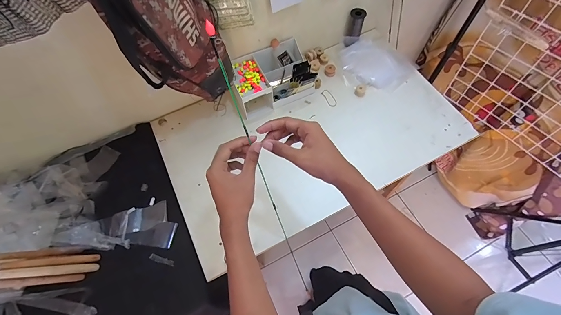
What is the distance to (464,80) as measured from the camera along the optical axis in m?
1.051

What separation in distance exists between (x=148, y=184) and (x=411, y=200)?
127.3 centimetres

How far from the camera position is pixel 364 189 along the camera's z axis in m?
0.385

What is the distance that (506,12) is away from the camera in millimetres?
825

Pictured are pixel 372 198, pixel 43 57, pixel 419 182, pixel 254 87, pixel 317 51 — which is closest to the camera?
pixel 372 198

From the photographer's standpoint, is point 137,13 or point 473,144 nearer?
point 137,13

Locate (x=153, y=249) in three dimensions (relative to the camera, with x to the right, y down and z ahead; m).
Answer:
(-0.300, 0.216, 0.656)

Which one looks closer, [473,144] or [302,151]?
[302,151]

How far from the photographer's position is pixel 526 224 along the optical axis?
130.0 centimetres

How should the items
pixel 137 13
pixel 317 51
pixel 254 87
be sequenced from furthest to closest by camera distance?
pixel 317 51, pixel 254 87, pixel 137 13

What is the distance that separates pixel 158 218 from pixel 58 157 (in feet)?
1.146

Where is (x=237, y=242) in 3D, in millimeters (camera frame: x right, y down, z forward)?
(-59, 116, 379)

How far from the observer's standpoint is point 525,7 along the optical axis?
0.781 metres

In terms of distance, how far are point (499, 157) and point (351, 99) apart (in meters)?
0.710

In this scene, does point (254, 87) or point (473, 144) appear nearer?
point (254, 87)

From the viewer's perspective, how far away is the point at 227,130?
81.4 centimetres

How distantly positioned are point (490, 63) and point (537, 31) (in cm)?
16.5

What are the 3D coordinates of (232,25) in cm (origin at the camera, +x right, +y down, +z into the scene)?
(-11.8, -32.6, 68.6)

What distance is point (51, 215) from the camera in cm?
66.0

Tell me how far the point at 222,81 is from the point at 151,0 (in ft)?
0.977

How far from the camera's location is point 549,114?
0.874 m

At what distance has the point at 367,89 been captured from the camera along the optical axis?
85.2cm

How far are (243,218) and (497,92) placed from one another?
3.369 ft
